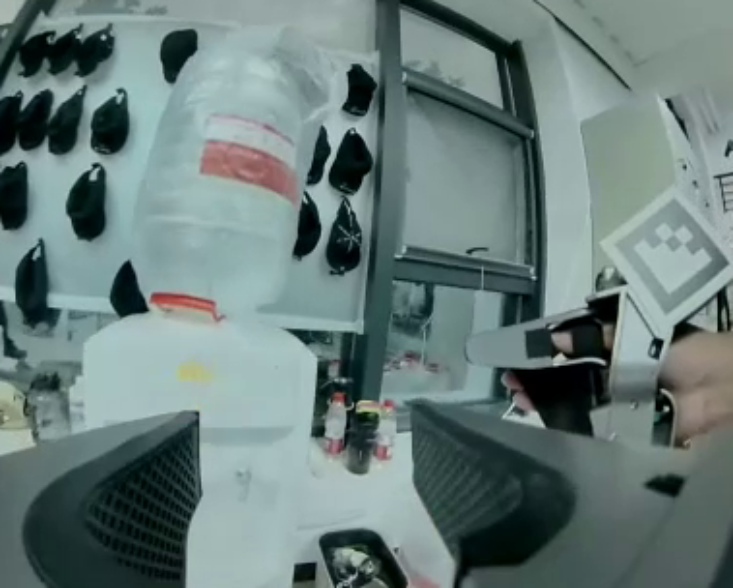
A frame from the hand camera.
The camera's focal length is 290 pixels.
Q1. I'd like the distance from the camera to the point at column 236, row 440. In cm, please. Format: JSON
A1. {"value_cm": 36.5}

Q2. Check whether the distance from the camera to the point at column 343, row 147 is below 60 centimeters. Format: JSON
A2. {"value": false}

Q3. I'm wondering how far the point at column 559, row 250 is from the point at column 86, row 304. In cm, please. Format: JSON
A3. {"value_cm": 204.0}

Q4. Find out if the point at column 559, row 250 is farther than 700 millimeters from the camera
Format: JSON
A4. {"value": true}

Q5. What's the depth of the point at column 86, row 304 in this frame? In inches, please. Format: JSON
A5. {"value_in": 28.4}

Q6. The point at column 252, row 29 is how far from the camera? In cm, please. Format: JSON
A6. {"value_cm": 34.2}

